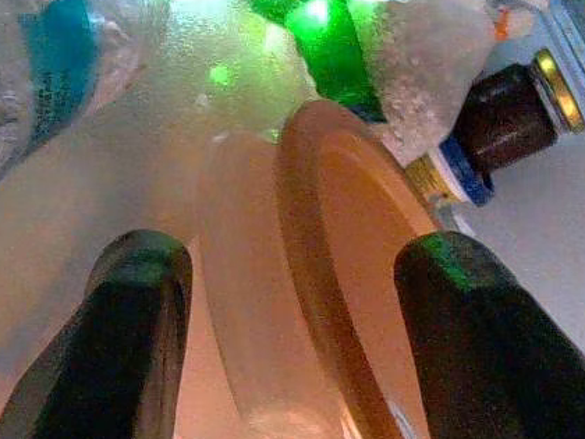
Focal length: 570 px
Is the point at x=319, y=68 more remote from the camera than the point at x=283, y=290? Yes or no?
yes

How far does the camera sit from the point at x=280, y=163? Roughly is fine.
Looks like 0.12 m.

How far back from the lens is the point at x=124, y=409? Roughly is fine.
Around 0.06 m.

